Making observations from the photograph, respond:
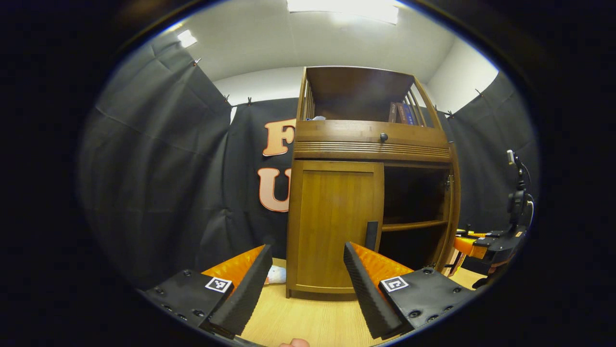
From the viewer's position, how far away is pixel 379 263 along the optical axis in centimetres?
9.7

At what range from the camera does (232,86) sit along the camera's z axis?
5.188 ft

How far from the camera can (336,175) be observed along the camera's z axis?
0.454 meters

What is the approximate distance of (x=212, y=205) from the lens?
33.38 inches

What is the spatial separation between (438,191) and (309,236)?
1.768 feet

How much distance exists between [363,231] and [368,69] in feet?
2.858

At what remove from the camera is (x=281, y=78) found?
1.467 meters

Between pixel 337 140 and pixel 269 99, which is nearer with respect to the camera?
pixel 337 140

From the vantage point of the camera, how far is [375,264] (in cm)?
9.6

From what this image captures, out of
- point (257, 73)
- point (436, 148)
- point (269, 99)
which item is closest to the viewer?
point (436, 148)

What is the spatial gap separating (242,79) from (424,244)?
258.1 centimetres

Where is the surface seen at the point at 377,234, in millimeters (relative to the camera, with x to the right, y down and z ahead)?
(209, 196, 390)

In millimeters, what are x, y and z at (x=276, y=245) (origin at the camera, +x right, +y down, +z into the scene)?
(-202, 520, 920)

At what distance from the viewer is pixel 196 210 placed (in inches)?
28.52

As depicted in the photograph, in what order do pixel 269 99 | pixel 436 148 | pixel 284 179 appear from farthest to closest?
pixel 269 99, pixel 284 179, pixel 436 148

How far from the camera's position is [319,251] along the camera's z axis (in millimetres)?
422

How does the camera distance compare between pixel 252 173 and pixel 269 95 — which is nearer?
pixel 252 173

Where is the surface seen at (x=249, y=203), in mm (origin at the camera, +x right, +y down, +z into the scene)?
(-406, 220, 1022)

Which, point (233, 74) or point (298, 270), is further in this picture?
point (233, 74)

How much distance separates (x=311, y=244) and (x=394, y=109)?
78.6 cm

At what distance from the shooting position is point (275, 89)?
1414 millimetres

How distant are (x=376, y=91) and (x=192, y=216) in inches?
54.23

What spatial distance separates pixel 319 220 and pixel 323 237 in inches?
2.44
